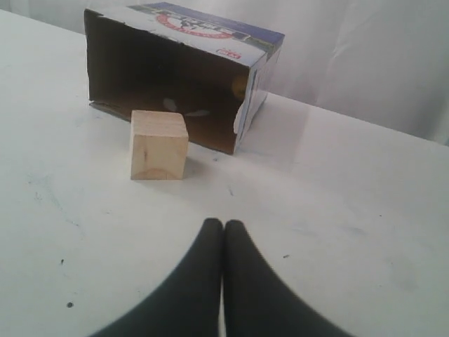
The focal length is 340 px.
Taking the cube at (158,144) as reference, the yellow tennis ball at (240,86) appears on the right side in the photo.
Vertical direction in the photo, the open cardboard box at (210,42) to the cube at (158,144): down.
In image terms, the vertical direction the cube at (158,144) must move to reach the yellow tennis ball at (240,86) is up.
